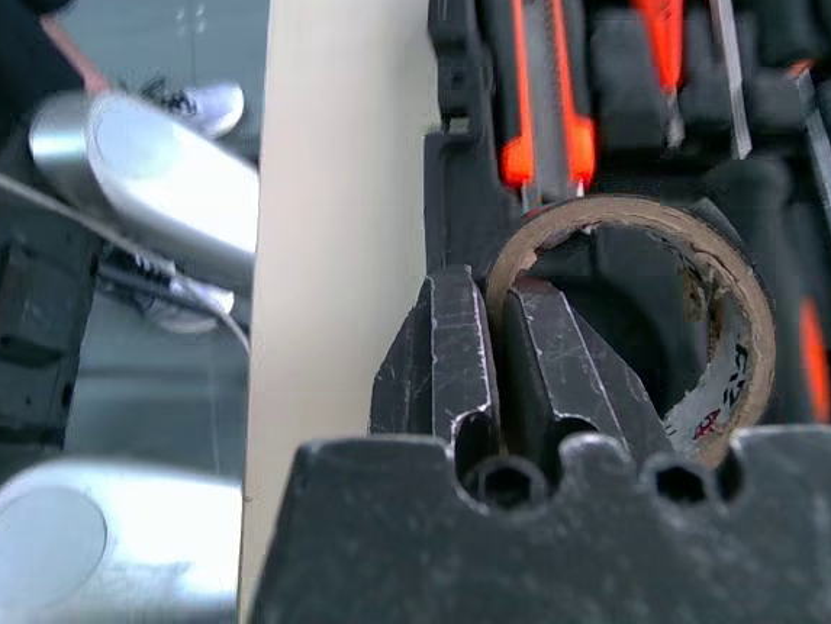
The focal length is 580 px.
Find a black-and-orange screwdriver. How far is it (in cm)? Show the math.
Position in the image: (514, 39)
Edges: (494, 69), (585, 63)
Size in the image = √((585 − 494)² + (69 − 63)²) = 91 px
Actual size ≈ 3.0 cm
Distance = focal length × actual size ÷ size in the image = 580 × 3.0 ÷ 91 = 19.1 cm
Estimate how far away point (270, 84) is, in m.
0.219
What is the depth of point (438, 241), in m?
0.167
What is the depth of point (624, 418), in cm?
6.2
